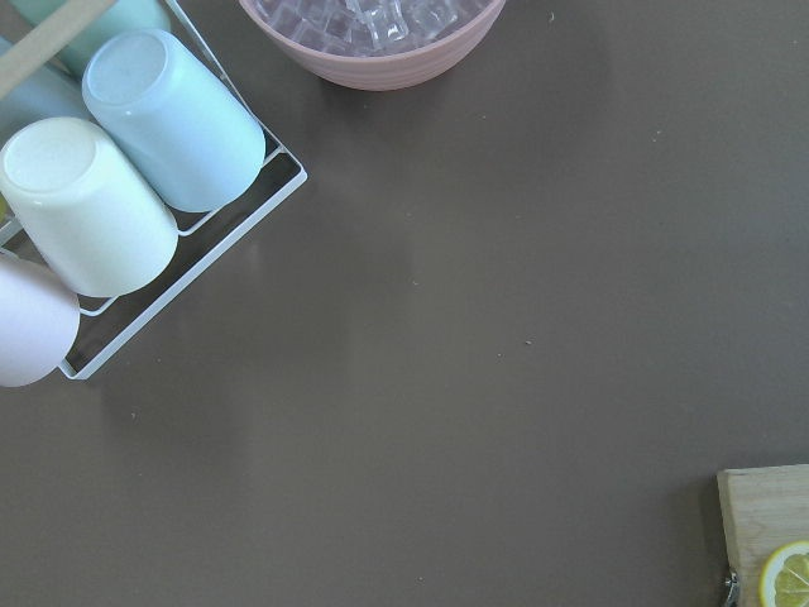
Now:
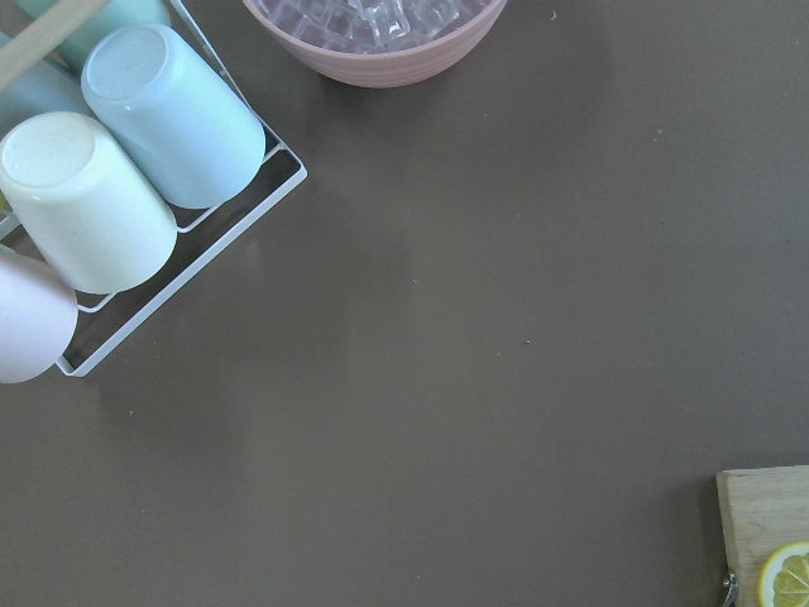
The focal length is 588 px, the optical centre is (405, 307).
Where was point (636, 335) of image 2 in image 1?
[636, 335]
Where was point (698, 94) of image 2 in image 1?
[696, 94]
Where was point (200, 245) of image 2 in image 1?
[201, 248]
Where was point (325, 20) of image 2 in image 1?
[324, 24]
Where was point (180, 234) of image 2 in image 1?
[181, 237]
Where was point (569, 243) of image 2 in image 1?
[568, 244]
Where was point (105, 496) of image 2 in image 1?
[108, 498]
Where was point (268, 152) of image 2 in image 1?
[268, 155]
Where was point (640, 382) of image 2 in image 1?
[640, 382]
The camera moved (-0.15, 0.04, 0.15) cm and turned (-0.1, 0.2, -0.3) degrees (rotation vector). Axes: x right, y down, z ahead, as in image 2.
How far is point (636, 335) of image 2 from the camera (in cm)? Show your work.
Match in image 1: (636, 335)
Lens distortion: small
Corrected for the turn = (636, 335) rotated by (0.1, -0.2, 0.3) degrees = (633, 335)
Disparity in x = 633 - 636 = -3 px, too small to triangulate
Depth ≈ 40.7 cm
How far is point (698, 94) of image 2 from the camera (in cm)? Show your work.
Match in image 1: (696, 94)
Lens distortion: small
Corrected for the turn = (696, 94) rotated by (0.1, -0.2, 0.3) degrees = (695, 95)
Disparity in x = 695 - 698 = -3 px, too small to triangulate
Depth ≈ 43.4 cm
